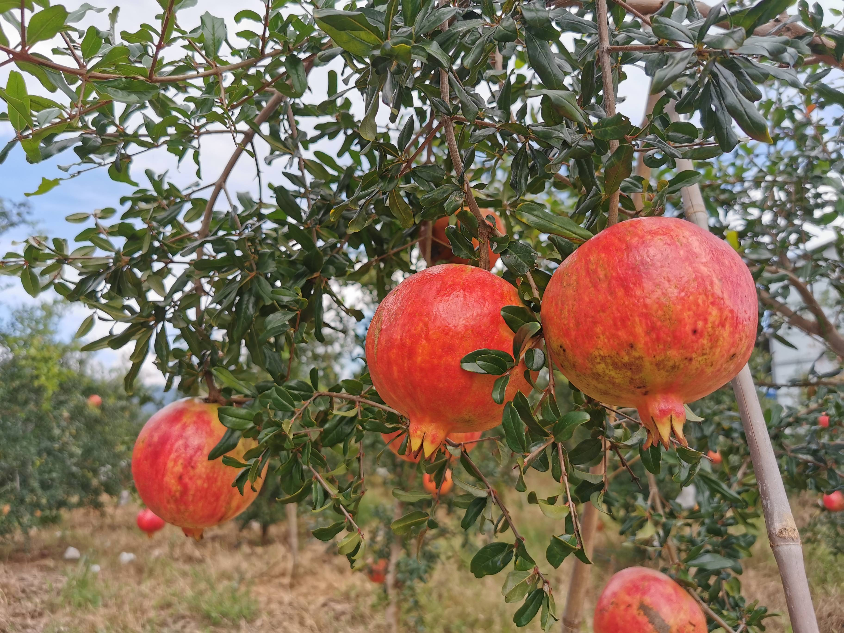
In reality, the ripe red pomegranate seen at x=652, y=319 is 98mm wide.
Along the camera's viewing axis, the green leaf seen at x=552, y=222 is 402mm out.
